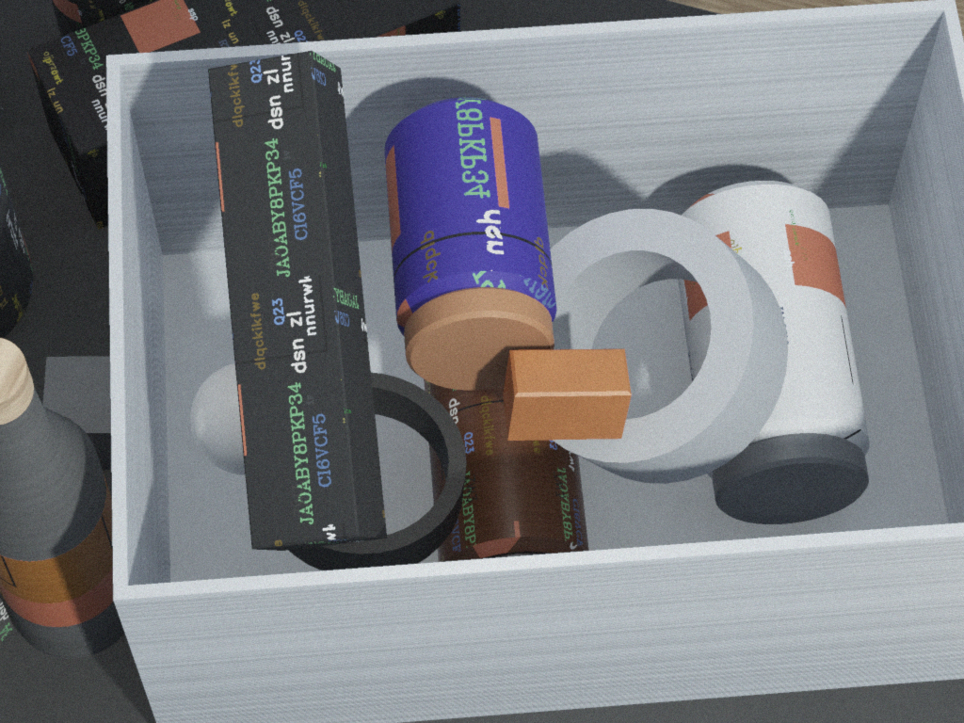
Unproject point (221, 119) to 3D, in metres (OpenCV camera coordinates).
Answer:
(-0.108, -0.101, 1.008)

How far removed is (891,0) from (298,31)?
1.033 meters

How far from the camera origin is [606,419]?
3.377 ft

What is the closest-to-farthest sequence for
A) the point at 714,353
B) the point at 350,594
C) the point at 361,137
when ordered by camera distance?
1. the point at 350,594
2. the point at 714,353
3. the point at 361,137

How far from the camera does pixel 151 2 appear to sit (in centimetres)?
120.9

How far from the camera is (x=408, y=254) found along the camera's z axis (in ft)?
3.401

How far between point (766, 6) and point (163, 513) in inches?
44.57

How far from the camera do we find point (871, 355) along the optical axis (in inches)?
47.02

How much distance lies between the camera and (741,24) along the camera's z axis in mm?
1084

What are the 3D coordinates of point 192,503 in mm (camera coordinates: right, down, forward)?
(-138, 68, 1157)

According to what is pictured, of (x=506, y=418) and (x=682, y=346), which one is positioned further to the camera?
(x=682, y=346)

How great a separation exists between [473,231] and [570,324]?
87mm

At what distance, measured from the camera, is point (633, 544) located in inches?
45.16

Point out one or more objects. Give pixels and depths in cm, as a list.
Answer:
- box [297, 303]: 99.1 cm

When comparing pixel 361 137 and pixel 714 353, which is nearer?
pixel 714 353

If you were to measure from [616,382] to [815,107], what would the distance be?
21.0cm

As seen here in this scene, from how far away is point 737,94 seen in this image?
1.134m

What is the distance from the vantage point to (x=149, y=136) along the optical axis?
3.689 feet
